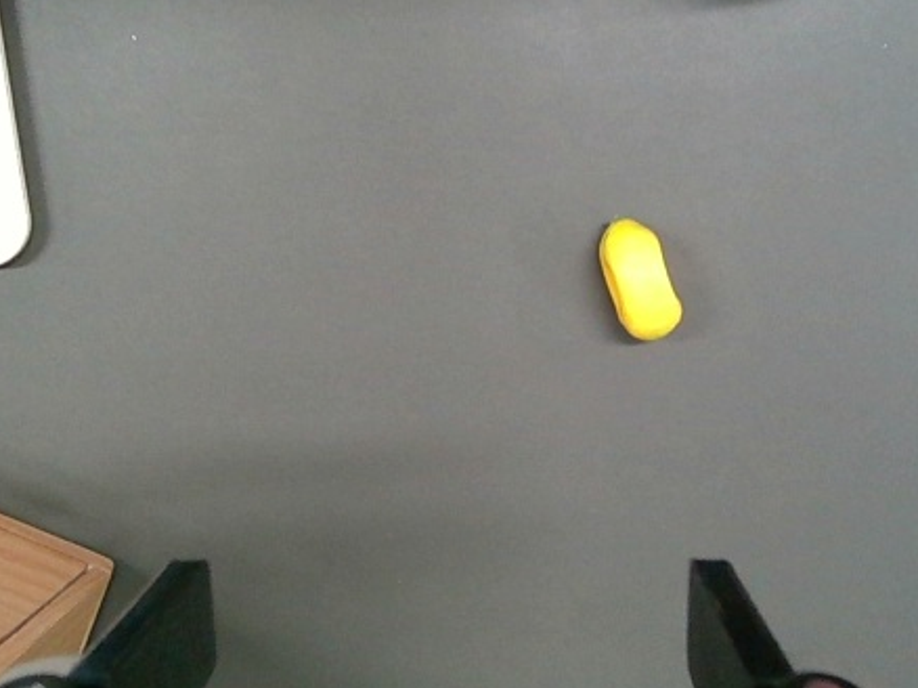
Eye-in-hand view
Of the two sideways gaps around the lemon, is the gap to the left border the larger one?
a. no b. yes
b
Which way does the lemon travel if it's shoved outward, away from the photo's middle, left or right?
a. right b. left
a
